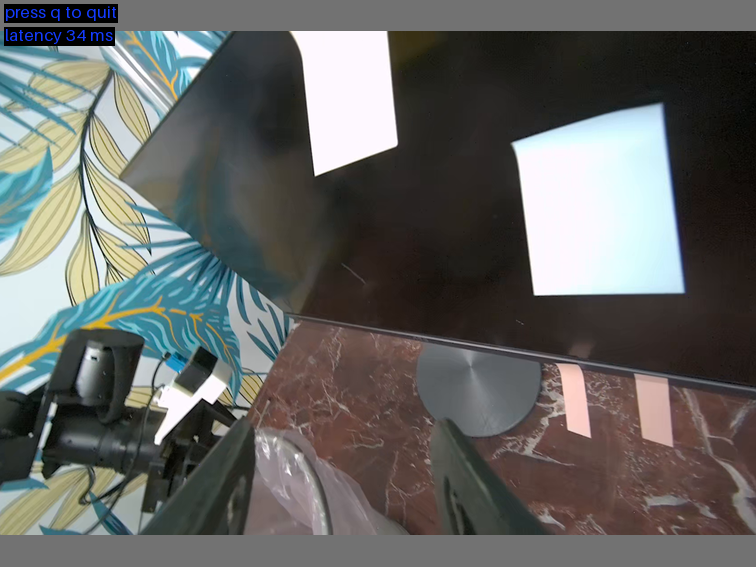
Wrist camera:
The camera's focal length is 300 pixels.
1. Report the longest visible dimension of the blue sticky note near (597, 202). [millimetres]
Approximately 73mm
